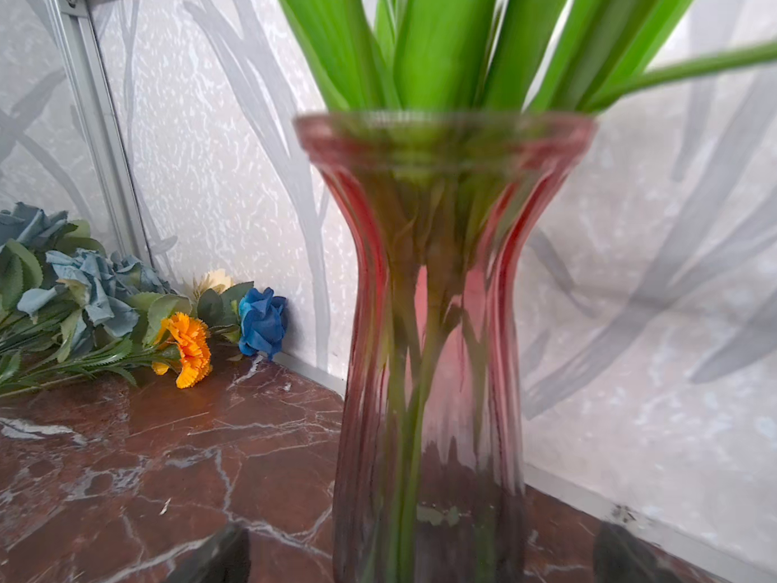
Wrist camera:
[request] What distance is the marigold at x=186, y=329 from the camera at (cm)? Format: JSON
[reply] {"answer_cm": 37.3}
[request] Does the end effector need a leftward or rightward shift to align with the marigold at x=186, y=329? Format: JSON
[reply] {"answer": "left"}
